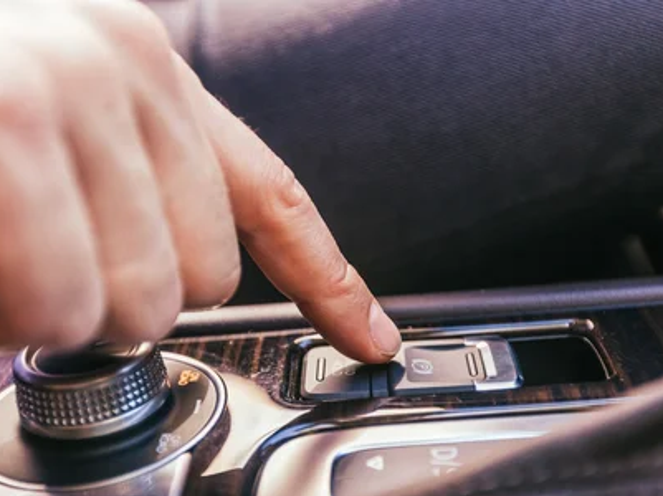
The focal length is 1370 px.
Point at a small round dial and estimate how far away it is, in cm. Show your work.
Pixel: (90, 389)
Endpoints: (17, 397), (167, 382)
Apparent span = √((167 - 17)² + (397 - 382)²) = 151 px
Physical span ≈ 4.4 cm
Distance from the camera = focal length × physical span / apparent span = 1370 × 4.4 / 151 = 39.9 cm
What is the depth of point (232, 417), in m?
0.411
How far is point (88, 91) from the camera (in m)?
0.303
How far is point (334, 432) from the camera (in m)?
0.402
